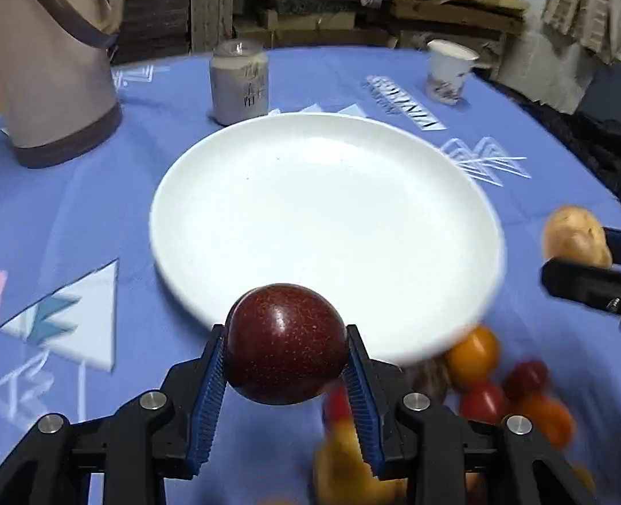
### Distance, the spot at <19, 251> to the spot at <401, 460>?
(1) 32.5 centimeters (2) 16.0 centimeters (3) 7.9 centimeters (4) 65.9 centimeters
1

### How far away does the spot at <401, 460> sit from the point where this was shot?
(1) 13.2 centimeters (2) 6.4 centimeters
2

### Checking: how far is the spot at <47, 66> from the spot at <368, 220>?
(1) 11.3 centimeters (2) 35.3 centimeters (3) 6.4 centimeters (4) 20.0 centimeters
2

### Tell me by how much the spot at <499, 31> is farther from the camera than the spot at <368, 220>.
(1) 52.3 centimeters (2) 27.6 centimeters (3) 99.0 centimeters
3

